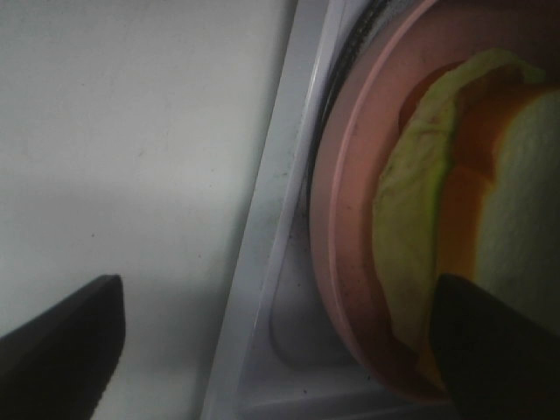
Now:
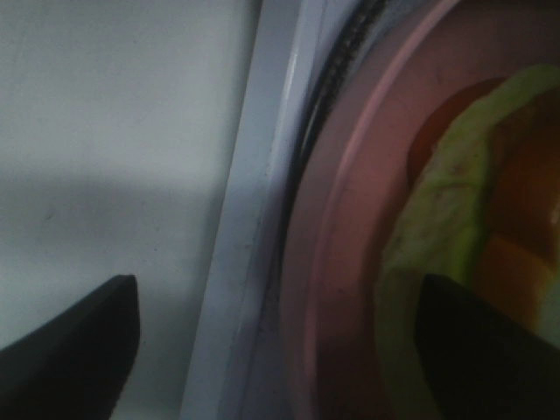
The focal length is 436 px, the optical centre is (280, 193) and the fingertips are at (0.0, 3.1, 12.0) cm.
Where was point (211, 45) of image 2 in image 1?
[256, 35]
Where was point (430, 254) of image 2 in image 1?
[412, 179]
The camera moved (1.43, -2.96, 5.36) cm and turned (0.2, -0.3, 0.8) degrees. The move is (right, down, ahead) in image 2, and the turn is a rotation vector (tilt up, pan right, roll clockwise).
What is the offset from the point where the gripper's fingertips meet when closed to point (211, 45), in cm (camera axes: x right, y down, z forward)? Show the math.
Match in image 1: (256, 35)
Lens distortion: small
Without the rotation = (256, 35) rotated by (-0.2, 0.3, -0.8) degrees = (256, 37)
Shift in x = 256 - 211 = 45 px
Pixels from centre = 256 - 280 = -24 px
Depth = (focal length · move right - pixels from centre · move ahead) / shift = (436 · 1.43 - (-24) · 5.36) / 45 = (623.48 - (-128.64)) / 45 = 752.12 / 45 = 16.7 cm
Right of the camera = (x - centre x) · depth / focal length = (211 - 280) · 16.7 / 436 = -2.6 cm
Down from the camera = (y - centre y) · depth / focal length = (45 - 193) · 16.7 / 436 = -5.7 cm
From the fingertips = (right, down, depth) - fingertips = (-2.6, -5.7, 16.7) - (0.0, 3.1, 12.0) = (-2.6, -8.8, 4.7) cm
If I closed now, would that point be between the fingertips? no
